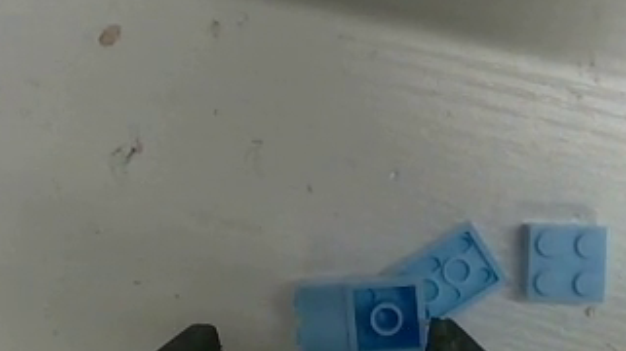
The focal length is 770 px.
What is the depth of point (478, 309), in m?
0.171
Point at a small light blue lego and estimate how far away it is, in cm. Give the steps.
Pixel: (564, 252)
Edges: (527, 264), (605, 264)
Size in the image = 605 - 527 = 78 px
Actual size ~ 1.6 cm
Distance = focal length * actual size / size in the image = 770 * 1.6 / 78 = 15.8 cm
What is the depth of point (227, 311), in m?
0.176
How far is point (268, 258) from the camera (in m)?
0.175
